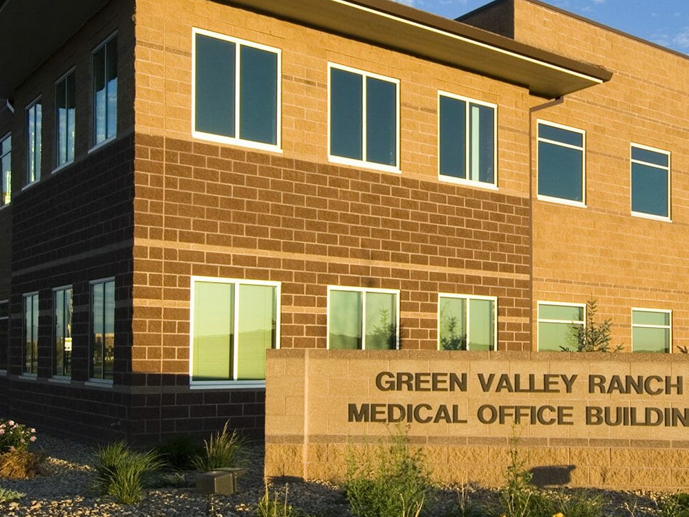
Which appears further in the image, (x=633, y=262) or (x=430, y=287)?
(x=633, y=262)

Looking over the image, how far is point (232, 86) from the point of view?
621 inches

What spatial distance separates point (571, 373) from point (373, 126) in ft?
24.3

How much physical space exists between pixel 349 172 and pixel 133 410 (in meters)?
5.43

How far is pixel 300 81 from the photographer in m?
16.5

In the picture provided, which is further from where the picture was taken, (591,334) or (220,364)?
(591,334)

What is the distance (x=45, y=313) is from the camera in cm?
1865

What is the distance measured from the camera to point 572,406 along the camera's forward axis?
11520 mm

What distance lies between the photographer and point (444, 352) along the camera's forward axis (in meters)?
11.7

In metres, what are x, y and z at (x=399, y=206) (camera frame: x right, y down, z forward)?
(1.01, -0.95, 17.74)

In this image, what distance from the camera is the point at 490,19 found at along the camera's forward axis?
2159 cm

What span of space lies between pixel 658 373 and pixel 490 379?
2014 mm

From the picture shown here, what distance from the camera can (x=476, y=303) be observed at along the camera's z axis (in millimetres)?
19058

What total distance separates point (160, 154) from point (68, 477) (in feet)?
16.0

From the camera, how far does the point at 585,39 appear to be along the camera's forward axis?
873 inches

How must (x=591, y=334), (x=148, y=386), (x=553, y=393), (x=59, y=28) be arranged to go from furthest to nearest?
1. (x=591, y=334)
2. (x=59, y=28)
3. (x=148, y=386)
4. (x=553, y=393)

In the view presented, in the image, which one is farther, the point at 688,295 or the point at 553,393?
the point at 688,295

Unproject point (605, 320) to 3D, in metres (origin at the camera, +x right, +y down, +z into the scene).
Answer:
(5.96, 1.42, 21.93)

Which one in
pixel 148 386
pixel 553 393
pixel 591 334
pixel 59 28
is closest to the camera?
pixel 553 393

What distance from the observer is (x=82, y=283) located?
16.8m

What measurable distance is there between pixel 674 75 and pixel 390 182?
10.5 metres

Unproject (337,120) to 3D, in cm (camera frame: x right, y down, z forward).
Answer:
(-11, -241, 1704)

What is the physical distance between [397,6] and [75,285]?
285 inches
